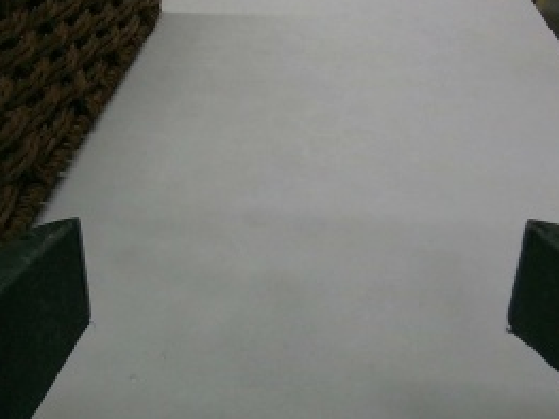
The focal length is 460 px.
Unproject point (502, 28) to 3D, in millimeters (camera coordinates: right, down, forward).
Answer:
(149, -121, 315)

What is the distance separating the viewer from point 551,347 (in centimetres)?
8.5

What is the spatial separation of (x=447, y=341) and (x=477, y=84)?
170 millimetres

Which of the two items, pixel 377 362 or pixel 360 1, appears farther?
pixel 360 1

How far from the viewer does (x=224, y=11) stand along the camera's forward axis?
34.3cm

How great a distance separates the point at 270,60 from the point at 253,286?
170 mm

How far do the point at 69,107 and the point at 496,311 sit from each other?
0.20m

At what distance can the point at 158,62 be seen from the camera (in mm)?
288

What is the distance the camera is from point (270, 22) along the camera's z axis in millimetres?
327

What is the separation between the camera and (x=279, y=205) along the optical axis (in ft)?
0.65

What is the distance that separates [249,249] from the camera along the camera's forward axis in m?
0.18

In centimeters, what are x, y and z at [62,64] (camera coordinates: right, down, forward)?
(-10.0, -6.7, 20.7)

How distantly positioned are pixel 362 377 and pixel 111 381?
0.256 feet

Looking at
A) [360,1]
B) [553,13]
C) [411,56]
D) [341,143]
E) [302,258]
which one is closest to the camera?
[302,258]

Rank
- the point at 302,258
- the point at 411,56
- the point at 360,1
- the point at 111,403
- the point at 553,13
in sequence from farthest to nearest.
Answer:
the point at 553,13 → the point at 360,1 → the point at 411,56 → the point at 302,258 → the point at 111,403

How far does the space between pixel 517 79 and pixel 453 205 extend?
0.12 m

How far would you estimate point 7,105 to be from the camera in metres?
0.17

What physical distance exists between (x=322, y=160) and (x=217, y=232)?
6.4 centimetres

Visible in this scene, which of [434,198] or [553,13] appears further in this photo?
[553,13]

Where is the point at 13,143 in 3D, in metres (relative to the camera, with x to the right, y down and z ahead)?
(-0.105, -0.026, 0.177)

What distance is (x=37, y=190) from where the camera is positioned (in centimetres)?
19.1

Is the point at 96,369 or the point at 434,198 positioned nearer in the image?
the point at 96,369

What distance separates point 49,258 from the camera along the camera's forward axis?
7.5cm
